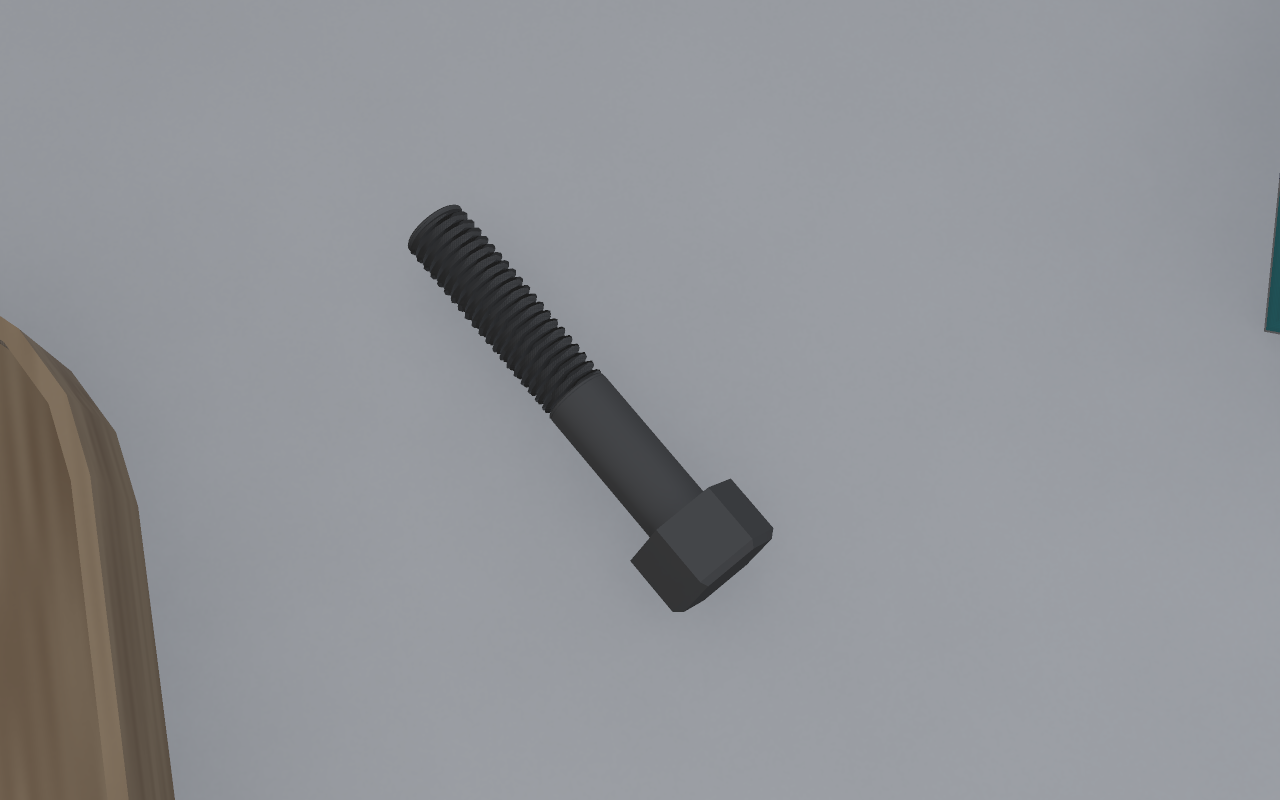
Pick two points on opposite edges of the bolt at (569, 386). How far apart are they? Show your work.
Physical size ≈ 6.6 cm
Edges: (428, 216), (729, 578)
Size in pixels = √((729 - 428)² + (578 - 216)²) = 471 px
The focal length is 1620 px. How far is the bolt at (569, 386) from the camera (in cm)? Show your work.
Depth = focal length · physical size / size in pixels = 1620 · 6.6 / 471 = 22.7 cm
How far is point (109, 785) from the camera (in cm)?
20.0
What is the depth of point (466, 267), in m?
0.227
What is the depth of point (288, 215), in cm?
24.1
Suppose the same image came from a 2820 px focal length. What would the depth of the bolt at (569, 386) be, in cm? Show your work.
Depth = focal length · physical size / size in pixels = 2820 · 6.6 / 471 = 39.5 cm
